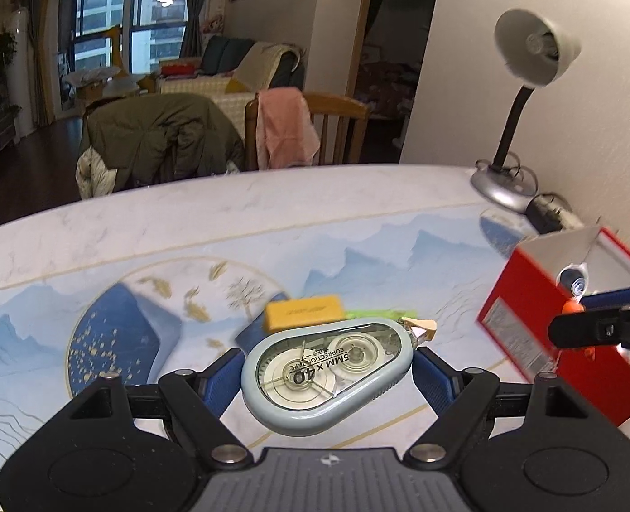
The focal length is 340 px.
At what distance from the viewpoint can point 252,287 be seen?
1.211ft

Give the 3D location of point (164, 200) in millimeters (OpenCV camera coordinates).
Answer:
(-237, -89, 493)

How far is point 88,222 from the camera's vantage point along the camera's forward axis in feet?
1.417

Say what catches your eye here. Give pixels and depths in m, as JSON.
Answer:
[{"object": "pale blue correction tape dispenser", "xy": [324, 374], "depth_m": 0.135}]

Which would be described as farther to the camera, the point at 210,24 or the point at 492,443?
the point at 210,24

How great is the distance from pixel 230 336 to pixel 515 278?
289 mm

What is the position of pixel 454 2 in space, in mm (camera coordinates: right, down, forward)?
(463, -881, 847)

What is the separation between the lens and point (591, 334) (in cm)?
11.4

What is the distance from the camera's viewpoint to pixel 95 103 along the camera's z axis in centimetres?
238.6

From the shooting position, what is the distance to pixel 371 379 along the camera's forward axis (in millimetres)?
126

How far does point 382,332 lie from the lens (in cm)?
14.9

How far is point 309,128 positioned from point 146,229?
853mm

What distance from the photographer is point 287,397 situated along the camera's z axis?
4.92 inches

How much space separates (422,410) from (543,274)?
171 mm

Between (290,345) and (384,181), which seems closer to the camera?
(290,345)

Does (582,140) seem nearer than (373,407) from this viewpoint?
No

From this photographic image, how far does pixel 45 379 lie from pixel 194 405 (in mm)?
289

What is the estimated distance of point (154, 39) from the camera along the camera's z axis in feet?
11.327
